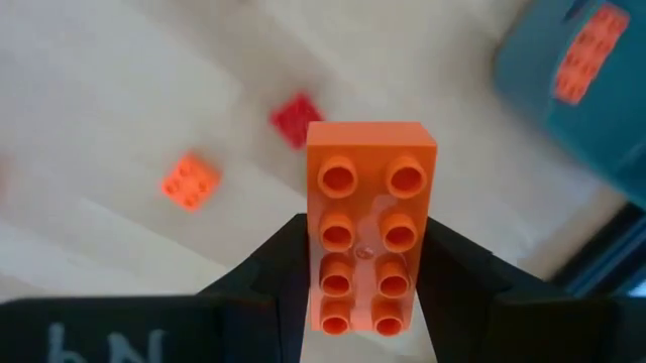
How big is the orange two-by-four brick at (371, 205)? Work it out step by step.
True size ≈ 6.3 cm
Opposite edges: (371, 122), (371, 330)
Apparent size = 330 − 122 = 208 px
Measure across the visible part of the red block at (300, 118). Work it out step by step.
True size ≈ 3.1 cm
Opposite edges: (282, 134), (314, 107)
Apparent size = √((314 − 282)² + (134 − 107)²) = 42 px
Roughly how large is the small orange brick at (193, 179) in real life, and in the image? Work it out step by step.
True size ≈ 3.5 cm
Opposite edges: (176, 202), (205, 164)
Apparent size = √((205 − 176)² + (202 − 164)²) = 48 px
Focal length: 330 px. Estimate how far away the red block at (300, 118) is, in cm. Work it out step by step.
Distance from the camera = focal length × true size / apparent size = 330 × 3.1 / 42 = 24.4 cm
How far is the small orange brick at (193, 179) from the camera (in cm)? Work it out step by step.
Distance from the camera = focal length × true size / apparent size = 330 × 3.5 / 48 = 24.1 cm
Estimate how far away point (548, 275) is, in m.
0.347
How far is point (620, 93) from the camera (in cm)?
27.8
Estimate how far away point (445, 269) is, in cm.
7.6
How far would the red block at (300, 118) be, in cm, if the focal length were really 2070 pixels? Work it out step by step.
Distance from the camera = focal length × true size / apparent size = 2070 × 3.1 / 42 = 152.8 cm
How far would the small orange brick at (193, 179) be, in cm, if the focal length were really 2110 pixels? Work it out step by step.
Distance from the camera = focal length × true size / apparent size = 2110 × 3.5 / 48 = 153.9 cm
